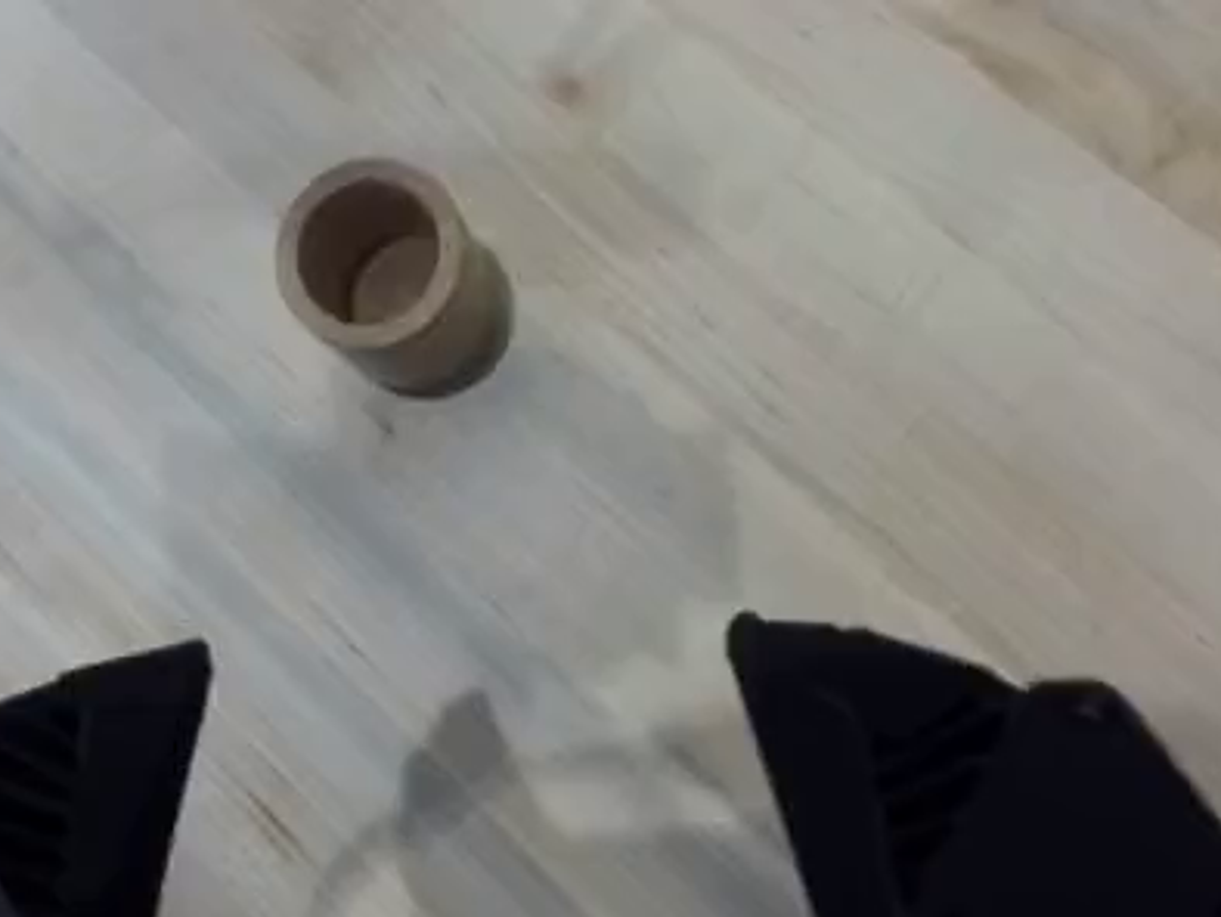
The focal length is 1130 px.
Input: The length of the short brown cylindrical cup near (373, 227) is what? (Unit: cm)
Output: 8.4 centimetres.
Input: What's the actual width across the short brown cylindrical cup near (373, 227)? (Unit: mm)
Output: 53 millimetres.
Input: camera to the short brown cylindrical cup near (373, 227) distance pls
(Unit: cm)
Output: 36.4 centimetres.
